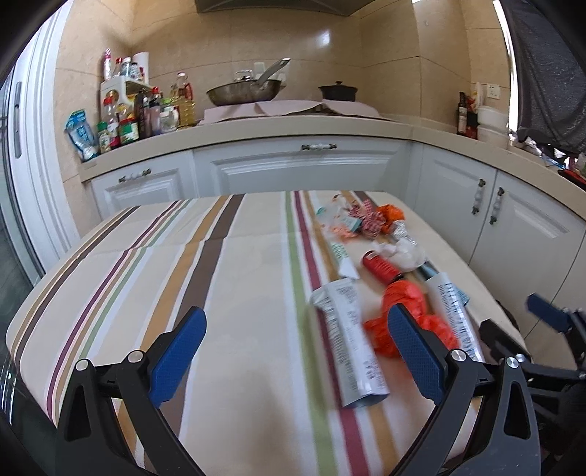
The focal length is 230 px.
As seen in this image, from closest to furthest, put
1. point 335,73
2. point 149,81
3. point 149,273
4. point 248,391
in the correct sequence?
point 248,391
point 149,273
point 149,81
point 335,73

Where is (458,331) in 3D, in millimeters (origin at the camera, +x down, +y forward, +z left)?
(76, 152, -145)

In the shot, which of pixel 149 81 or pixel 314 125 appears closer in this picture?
pixel 314 125

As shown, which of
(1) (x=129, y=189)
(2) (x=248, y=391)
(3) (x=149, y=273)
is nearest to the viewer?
(2) (x=248, y=391)

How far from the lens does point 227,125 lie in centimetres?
55.6

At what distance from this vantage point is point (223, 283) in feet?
0.818

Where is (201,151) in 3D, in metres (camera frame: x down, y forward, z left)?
(-0.281, 0.586, 0.282)

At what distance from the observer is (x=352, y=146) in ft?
2.319

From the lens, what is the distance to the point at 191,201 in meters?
0.506

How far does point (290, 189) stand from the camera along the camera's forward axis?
0.734m

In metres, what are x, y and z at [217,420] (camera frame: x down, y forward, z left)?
(0.126, 0.118, 0.057)

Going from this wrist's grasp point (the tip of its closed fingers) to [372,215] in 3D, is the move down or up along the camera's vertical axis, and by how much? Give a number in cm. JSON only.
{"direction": "up", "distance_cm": 8.1}

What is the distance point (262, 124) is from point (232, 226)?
1.265 feet

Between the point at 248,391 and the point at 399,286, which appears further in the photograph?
the point at 399,286

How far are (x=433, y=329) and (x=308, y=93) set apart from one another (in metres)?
1.285

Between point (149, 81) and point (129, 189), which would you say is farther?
point (149, 81)

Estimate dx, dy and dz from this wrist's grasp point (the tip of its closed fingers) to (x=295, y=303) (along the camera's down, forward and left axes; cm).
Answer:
(2.4, 9.2, 0.0)

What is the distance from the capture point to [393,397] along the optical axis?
0.130 meters

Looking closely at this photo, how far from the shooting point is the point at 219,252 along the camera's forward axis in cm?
30.6

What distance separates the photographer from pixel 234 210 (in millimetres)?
436

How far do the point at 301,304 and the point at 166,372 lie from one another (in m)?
0.167

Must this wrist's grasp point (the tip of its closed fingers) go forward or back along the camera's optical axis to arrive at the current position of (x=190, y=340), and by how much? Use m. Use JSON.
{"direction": "back", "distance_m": 0.039}

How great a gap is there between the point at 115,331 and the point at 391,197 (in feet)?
1.885

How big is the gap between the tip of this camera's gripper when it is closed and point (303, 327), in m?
0.078

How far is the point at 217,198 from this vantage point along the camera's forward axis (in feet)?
1.662

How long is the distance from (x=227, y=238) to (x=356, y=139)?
0.596 metres

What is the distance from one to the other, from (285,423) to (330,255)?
213mm
